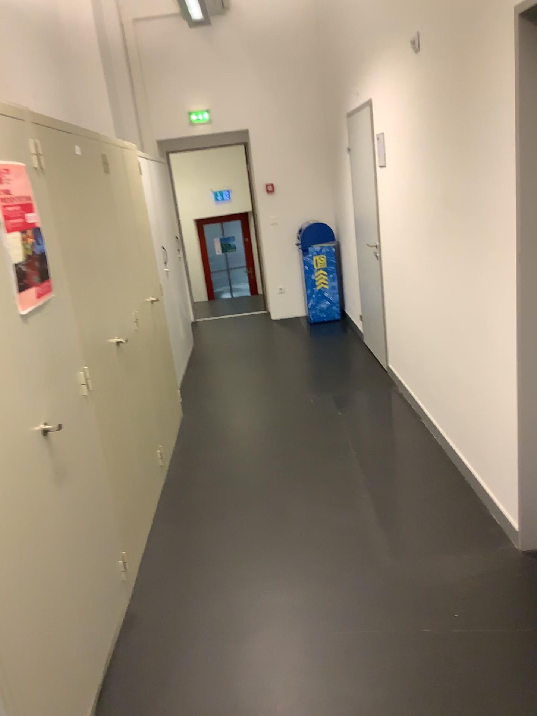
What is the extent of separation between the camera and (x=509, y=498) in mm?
2396

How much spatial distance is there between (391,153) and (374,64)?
61 cm

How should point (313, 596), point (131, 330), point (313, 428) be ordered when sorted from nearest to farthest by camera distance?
point (313, 596) → point (131, 330) → point (313, 428)

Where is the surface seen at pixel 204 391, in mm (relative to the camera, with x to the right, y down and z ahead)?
(-497, 327, 4691)

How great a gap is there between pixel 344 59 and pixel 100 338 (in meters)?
3.37

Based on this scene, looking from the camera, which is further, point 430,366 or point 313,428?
point 313,428

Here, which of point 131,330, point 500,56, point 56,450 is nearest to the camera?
point 56,450

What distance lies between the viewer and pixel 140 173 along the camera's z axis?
4.33 metres

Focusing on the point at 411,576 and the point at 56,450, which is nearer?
the point at 56,450

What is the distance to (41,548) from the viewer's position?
168cm

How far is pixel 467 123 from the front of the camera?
2369 mm

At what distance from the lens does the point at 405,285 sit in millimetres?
3752

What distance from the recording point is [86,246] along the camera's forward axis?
8.30 feet

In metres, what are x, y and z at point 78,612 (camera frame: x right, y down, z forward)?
(-0.61, 0.84, 1.91)

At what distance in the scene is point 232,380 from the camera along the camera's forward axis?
16.0ft

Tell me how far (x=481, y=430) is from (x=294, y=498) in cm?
99

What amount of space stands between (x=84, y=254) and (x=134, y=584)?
140cm

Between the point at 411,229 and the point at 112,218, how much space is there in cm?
167

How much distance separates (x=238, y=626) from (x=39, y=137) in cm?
190

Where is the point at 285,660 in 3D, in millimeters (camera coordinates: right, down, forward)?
(61, 1054, 2023)

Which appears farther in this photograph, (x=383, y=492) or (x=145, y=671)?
(x=383, y=492)

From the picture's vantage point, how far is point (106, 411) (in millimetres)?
2520

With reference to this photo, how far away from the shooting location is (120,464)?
266 cm
